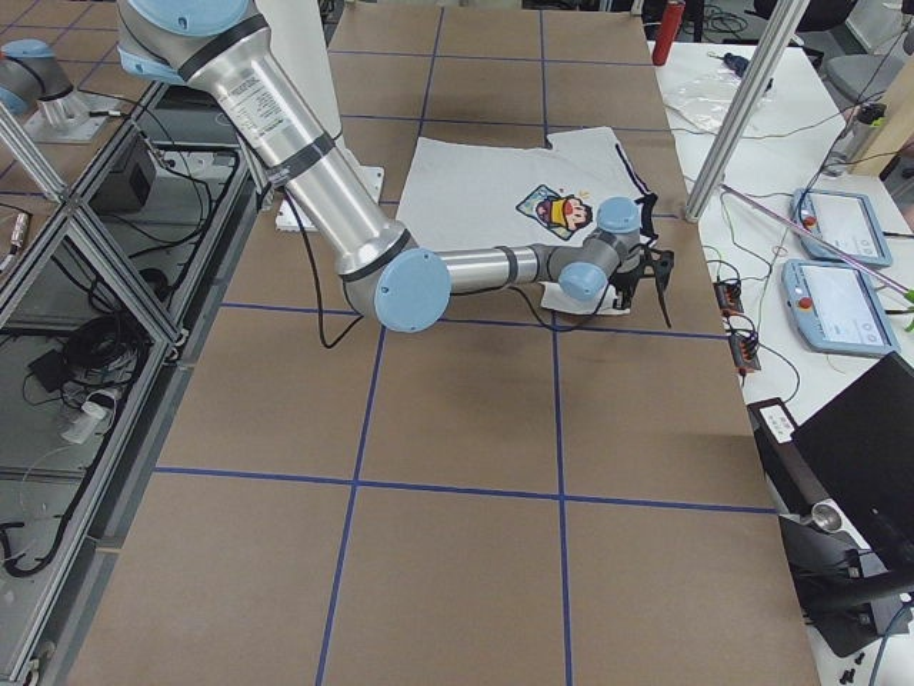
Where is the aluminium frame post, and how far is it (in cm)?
(749, 102), 114.1 cm
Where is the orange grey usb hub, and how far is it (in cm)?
(729, 296), 138.0 cm
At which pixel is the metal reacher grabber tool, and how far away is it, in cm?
(786, 220), 156.0 cm
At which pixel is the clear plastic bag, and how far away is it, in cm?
(706, 99), 196.9 cm
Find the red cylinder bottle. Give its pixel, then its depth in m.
(670, 23), 1.980 m
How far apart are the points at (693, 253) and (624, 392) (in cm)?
48.2
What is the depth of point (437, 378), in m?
1.155
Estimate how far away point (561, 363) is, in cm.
117.9
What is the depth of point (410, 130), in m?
1.686
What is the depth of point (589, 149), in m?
1.626
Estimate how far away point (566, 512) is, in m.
0.990
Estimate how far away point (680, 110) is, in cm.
190.9
